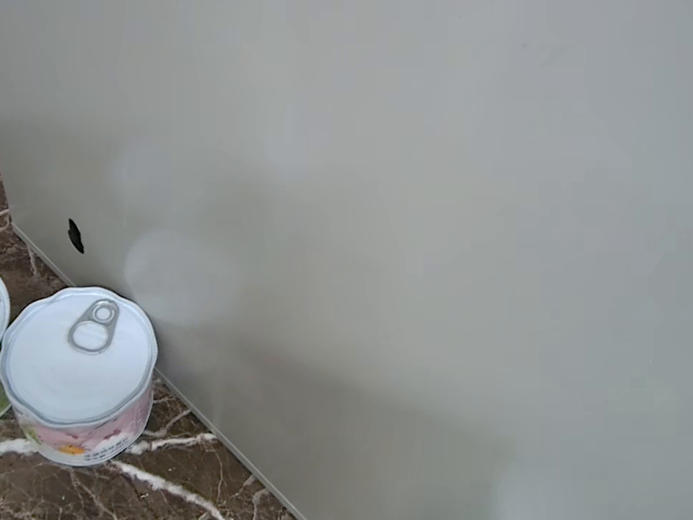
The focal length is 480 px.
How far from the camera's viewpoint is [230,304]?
0.682ft

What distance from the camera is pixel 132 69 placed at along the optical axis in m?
0.167

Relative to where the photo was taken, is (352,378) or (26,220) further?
(26,220)

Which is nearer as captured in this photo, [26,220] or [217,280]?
[217,280]

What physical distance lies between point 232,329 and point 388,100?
133 mm

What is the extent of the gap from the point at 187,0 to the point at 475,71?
0.282ft

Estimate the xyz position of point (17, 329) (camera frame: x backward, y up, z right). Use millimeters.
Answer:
(-231, -33, -169)

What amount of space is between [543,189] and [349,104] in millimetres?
51

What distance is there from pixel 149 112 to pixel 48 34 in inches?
2.22

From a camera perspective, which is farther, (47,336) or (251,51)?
(47,336)

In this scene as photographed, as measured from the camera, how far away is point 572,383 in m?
0.131

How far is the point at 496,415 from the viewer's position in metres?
0.151

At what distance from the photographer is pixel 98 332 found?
0.246m

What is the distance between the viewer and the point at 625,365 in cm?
12.0

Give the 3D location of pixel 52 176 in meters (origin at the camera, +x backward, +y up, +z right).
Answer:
(-0.245, 0.041, -0.156)

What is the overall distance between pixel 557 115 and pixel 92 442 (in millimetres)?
254

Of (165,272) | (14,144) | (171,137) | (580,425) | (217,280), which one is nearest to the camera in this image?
(580,425)

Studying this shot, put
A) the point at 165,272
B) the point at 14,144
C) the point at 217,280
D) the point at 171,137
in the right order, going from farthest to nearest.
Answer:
the point at 14,144 → the point at 165,272 → the point at 217,280 → the point at 171,137

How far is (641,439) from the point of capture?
127 mm

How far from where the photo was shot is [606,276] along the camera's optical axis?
4.43 inches

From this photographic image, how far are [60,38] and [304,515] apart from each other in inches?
10.05

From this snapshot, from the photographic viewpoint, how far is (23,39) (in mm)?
197

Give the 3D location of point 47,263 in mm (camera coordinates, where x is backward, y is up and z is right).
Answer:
(-317, -3, -208)
